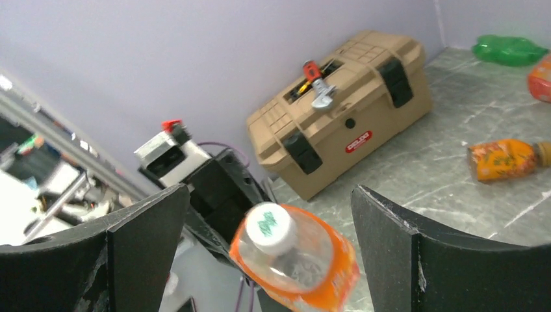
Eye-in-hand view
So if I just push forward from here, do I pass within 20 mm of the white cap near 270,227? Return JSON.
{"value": false}
